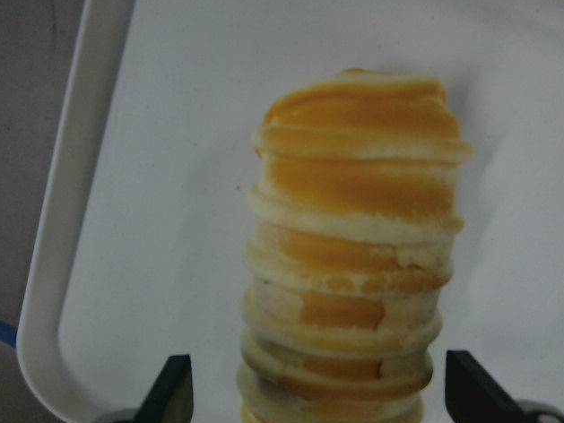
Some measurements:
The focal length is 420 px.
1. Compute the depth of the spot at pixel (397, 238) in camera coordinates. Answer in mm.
Somewhere near 115 mm.
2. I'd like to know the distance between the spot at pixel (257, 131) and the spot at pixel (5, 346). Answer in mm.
It comes to 162 mm.
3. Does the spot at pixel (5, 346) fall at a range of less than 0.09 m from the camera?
nope
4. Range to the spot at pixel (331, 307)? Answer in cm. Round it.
Depth: 12 cm.
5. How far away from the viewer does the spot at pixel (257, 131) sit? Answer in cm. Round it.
The spot at pixel (257, 131) sits about 13 cm away.
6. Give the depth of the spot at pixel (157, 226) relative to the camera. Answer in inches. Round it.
Depth: 7 in.
